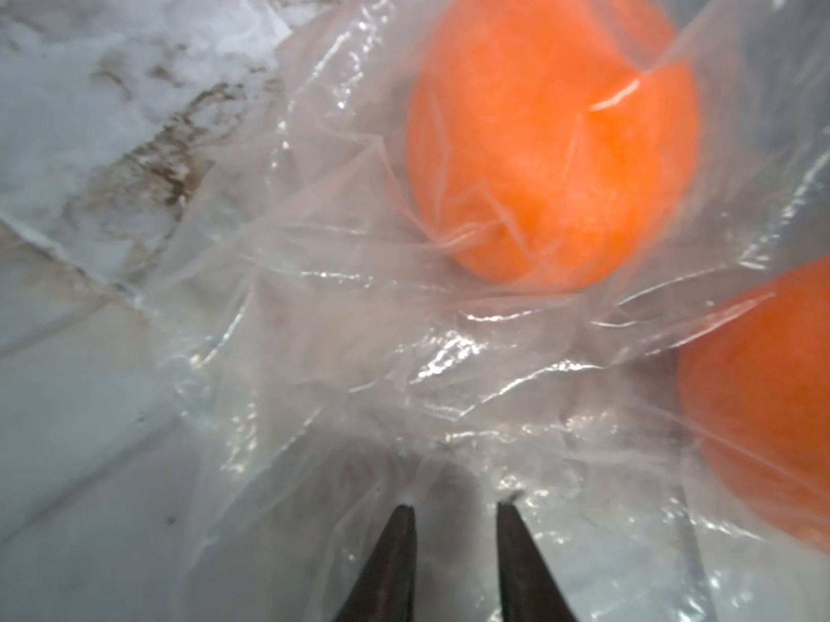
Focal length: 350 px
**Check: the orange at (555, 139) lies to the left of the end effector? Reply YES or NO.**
NO.

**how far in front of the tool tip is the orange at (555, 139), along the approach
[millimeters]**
18

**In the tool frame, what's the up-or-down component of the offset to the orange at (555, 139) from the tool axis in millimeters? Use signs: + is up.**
87

